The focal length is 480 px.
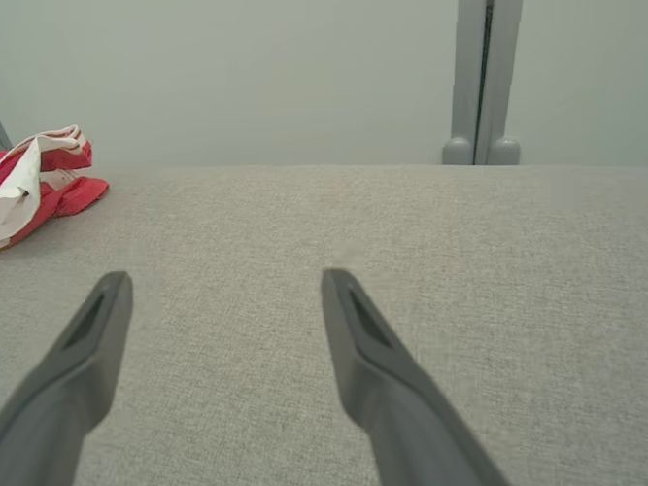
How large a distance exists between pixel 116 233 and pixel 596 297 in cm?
35.9

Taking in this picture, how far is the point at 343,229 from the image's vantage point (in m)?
0.390

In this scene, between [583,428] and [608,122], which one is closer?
[583,428]

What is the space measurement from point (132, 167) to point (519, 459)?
1.624 feet

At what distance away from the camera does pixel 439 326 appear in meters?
0.302

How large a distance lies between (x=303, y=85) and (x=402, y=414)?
0.786 metres

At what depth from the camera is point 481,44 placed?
730 mm

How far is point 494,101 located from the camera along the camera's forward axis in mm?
772

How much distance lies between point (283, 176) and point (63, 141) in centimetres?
22.5

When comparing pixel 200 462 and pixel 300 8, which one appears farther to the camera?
pixel 300 8

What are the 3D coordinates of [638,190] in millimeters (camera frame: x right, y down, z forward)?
(234, -40, 422)

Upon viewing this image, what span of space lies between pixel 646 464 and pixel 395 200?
0.246 metres

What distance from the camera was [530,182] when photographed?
0.447 metres

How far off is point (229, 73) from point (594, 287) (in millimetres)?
668

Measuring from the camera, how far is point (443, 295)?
0.322m

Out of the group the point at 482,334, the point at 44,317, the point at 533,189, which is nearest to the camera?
the point at 482,334

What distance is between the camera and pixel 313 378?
0.275 metres

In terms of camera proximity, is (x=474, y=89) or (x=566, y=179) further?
(x=474, y=89)

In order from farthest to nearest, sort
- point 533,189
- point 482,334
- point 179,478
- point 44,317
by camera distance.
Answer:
point 533,189, point 44,317, point 482,334, point 179,478

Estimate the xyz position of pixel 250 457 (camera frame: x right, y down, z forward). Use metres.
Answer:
(-0.037, 0.109, 0.241)

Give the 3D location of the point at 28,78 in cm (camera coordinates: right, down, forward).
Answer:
(-61.0, -35.0, 89.6)

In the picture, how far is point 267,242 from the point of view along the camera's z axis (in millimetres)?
383

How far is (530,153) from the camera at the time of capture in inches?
31.68
